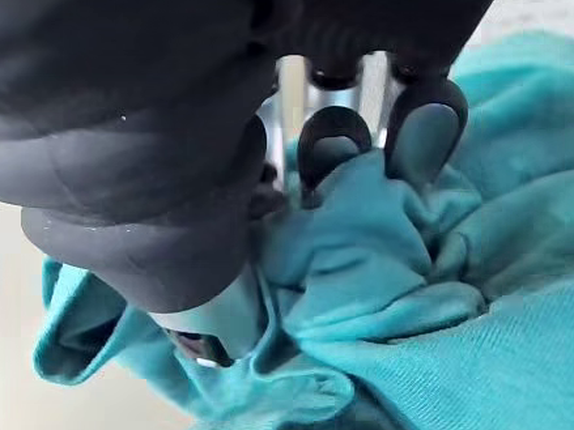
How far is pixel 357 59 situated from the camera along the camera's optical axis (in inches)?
3.39

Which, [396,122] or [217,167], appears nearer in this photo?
[217,167]

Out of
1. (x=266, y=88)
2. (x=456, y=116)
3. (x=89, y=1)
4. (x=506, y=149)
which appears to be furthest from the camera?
(x=506, y=149)

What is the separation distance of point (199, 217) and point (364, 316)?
4.2cm

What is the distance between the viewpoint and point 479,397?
0.253 feet

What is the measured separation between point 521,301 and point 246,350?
5.8cm

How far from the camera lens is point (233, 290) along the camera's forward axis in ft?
0.255

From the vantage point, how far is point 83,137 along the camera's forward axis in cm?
4.9

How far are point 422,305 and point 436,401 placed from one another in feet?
0.062

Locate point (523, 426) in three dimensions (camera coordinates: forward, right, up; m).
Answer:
(0.077, 0.047, -0.042)

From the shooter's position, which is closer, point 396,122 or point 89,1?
point 89,1

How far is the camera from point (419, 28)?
75 mm

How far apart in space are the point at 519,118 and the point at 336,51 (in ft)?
0.249

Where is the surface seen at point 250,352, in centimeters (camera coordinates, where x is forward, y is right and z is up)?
(8.9, -0.8, -3.1)

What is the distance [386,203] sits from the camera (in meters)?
0.094

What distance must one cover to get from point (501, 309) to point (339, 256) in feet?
0.112

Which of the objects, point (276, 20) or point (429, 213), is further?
point (429, 213)

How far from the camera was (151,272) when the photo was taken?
65 millimetres

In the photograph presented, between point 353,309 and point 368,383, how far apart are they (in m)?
0.016

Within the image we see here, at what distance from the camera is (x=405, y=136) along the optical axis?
9.3 cm

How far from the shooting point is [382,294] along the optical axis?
0.084m

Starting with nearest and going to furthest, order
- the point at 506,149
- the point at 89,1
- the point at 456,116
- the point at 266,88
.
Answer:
the point at 89,1, the point at 266,88, the point at 456,116, the point at 506,149

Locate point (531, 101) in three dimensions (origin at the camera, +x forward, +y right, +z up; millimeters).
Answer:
(122, 77, 36)
